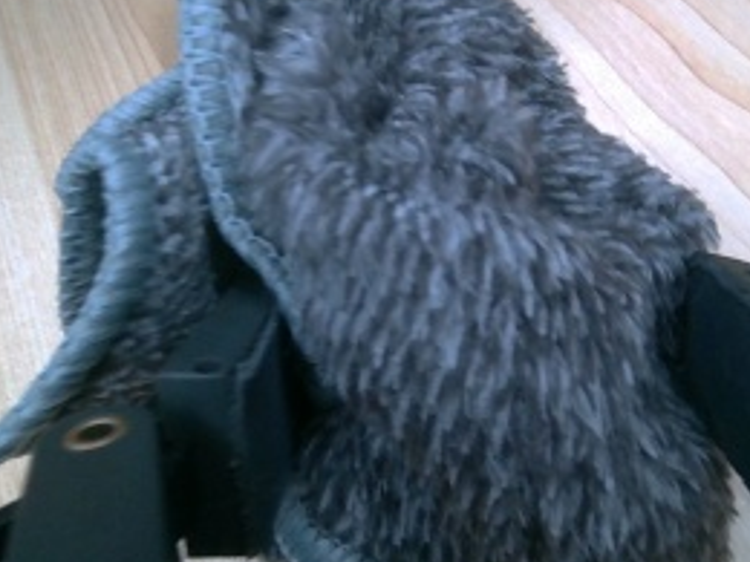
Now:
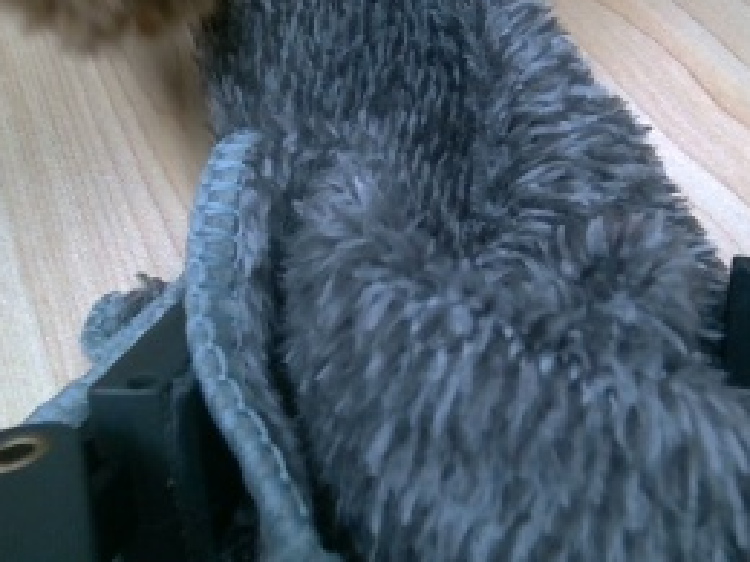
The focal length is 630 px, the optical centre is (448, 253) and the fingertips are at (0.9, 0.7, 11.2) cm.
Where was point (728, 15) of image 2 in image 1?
out of view
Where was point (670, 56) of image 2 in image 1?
[652, 30]
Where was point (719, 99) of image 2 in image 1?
[697, 70]
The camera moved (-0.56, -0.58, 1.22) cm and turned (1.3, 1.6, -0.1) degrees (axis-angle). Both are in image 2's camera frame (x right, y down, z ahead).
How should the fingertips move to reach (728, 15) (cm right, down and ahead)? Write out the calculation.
In image 1: out of view, so can't triangulate
Depth by eye ≈ 15.6 cm
Right of the camera = (x − centre x) × depth / focal length = (728 − 448) × 15.6 / 630 = 6.9 cm
Down from the camera = (y − centre y) × depth / focal length = (15 − 253) × 15.6 / 630 = -5.9 cm
Offset = (right, down, depth) − fingertips = (6.9, -5.9, 15.6) − (0.9, 0.7, 11.2) = (6.0, -6.6, 4.4) cm
If I closed now, would that point be between the fingertips? no
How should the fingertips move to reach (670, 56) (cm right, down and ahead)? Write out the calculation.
In image 1: (652, 30)
Lens distortion: small
Corrected for the turn = (652, 30) rotated by (-1.3, -1.6, 0.1) degrees = (632, 48)
Parallax in x = 632 − 670 = -38 px
Pixels from centre = 632 − 448 = 184 px
Depth = (focal length × move right − pixels from centre × move ahead) / parallax = (630 × (-0.56) − 184 × 1.22) / (-38) = (-352.8 − 224.48) / (-38) = -577.28 / (-38) = 15.2 cm
Right of the camera = (x − centre x) × depth / focal length = (670 − 448) × 15.2 / 630 = 5.4 cm
Down from the camera = (y − centre y) × depth / focal length = (56 − 253) × 15.2 / 630 = -4.8 cm
Offset = (right, down, depth) − fingertips = (5.4, -4.8, 15.2) − (0.9, 0.7, 11.2) = (4.5, -5.5, 4.0) cm
If I closed now, would that point be between the fingertips? no
